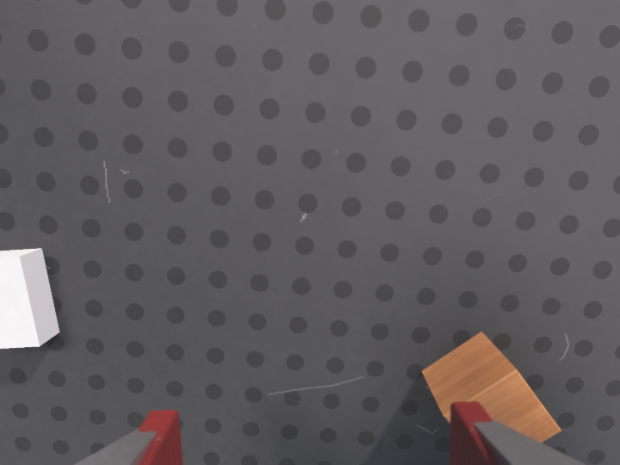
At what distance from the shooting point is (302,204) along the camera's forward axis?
5.40 inches

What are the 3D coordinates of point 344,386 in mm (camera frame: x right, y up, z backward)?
(13, -59, -151)

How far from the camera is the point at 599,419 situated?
0.152m

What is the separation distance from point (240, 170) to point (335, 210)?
1.40 inches

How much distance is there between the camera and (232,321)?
5.76 inches

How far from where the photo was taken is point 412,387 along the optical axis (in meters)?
0.151

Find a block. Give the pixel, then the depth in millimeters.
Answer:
[25, 300], 134 millimeters

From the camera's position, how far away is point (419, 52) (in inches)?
4.98

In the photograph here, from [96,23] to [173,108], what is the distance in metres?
0.035

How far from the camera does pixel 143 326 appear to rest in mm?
147

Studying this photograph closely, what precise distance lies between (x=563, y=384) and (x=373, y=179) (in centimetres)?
10.8

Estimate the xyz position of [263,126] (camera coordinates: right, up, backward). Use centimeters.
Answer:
(-1.5, 3.6, -13.2)

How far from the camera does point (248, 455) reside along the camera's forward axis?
0.158 m

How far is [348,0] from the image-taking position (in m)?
0.124

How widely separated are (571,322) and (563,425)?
0.043 m

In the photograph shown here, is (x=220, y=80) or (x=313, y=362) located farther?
(x=313, y=362)

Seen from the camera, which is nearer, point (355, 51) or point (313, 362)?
point (355, 51)
